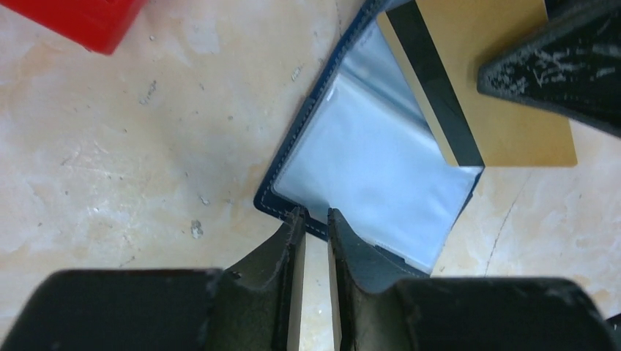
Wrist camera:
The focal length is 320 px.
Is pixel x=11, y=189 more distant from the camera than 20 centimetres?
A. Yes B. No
B. No

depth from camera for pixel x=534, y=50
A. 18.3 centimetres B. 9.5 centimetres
B. 9.5 centimetres

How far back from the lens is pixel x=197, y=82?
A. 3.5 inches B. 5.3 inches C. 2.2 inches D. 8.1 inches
B. 5.3 inches

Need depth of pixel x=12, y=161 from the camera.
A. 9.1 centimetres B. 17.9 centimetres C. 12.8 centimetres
C. 12.8 centimetres

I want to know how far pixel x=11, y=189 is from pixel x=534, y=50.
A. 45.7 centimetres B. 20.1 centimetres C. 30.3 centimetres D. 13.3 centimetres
B. 20.1 centimetres

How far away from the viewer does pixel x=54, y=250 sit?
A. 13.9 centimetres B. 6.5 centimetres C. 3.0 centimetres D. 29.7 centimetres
A. 13.9 centimetres

